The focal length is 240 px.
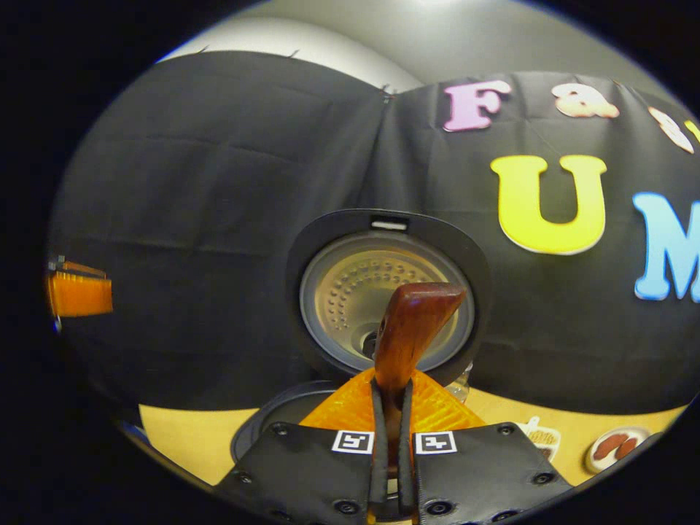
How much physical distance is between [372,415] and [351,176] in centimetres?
95.5

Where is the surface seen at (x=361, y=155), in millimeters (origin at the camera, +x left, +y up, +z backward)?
(-31, 529, -928)

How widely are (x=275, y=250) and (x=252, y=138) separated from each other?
48.4 cm

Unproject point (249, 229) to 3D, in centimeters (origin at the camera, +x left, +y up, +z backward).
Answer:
(33.6, 12.2, -71.8)

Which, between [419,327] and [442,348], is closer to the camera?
[419,327]

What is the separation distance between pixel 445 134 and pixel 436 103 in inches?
10.32

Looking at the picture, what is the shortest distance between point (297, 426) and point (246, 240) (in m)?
0.738

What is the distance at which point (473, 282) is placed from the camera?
0.193 m

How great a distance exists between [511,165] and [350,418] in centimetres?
74.8

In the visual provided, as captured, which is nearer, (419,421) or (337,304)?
(419,421)

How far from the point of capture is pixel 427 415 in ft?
0.250

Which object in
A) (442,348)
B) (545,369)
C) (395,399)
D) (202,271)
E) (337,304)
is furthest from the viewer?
(202,271)

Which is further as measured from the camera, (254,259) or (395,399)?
(254,259)

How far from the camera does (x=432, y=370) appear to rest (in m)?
0.218

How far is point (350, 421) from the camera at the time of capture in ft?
0.254

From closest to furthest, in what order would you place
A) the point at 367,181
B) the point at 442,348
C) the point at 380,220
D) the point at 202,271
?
the point at 380,220
the point at 442,348
the point at 202,271
the point at 367,181

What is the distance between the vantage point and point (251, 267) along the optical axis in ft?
2.375

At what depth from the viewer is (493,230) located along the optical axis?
542mm

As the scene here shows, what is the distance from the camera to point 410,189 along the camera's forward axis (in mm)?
762

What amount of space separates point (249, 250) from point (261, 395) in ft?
1.981

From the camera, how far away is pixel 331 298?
0.257m

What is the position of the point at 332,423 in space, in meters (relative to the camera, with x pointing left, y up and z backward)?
(0.012, -0.076, -0.076)

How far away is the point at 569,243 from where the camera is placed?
37.7 cm
